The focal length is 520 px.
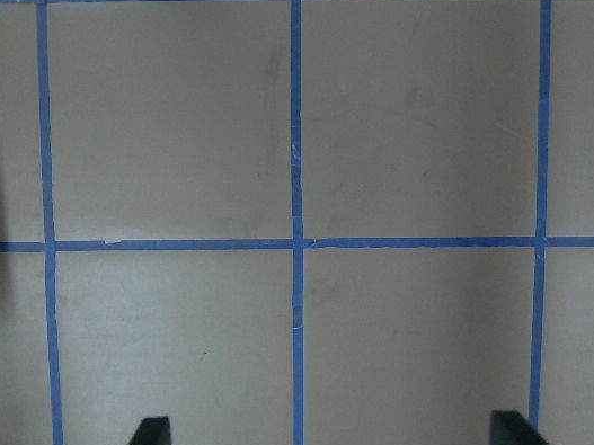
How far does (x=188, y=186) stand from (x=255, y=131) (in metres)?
0.083

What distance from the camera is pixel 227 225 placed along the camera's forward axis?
1.659ft

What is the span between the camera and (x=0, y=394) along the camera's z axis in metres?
0.513

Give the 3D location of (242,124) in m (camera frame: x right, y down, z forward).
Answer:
(-0.051, -0.093, 0.500)

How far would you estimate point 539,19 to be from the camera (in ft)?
1.627

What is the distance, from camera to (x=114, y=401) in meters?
0.515

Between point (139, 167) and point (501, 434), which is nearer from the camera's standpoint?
point (501, 434)

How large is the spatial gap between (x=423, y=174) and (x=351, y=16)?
162mm

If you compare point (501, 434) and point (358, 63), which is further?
point (358, 63)

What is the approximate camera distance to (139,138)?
50.0cm

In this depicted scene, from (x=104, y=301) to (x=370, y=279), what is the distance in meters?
0.262

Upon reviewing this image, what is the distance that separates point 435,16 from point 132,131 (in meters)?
0.305

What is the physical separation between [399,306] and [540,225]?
15.6 centimetres

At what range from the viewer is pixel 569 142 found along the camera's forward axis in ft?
1.650

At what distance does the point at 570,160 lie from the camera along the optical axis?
0.504m

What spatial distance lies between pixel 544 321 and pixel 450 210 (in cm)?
14.5

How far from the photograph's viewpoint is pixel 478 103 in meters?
0.500

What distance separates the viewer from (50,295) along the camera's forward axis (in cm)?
50.8

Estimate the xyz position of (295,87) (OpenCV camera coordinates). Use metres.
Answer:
(-0.001, -0.128, 0.498)

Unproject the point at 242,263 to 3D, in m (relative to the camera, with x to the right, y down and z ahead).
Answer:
(-0.053, 0.040, 0.508)

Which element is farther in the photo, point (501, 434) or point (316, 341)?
point (316, 341)
